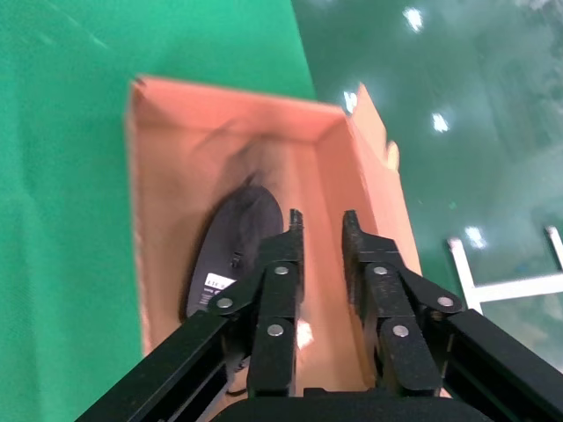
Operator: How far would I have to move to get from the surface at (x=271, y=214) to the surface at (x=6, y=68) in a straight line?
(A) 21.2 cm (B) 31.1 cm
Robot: A
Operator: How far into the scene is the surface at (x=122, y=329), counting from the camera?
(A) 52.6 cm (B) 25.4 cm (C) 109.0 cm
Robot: B
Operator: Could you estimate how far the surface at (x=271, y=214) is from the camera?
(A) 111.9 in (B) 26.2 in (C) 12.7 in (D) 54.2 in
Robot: C
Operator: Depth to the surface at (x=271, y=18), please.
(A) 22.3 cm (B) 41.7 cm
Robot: B
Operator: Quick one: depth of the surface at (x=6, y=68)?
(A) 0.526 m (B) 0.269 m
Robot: B
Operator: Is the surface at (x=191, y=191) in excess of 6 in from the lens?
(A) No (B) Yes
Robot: B
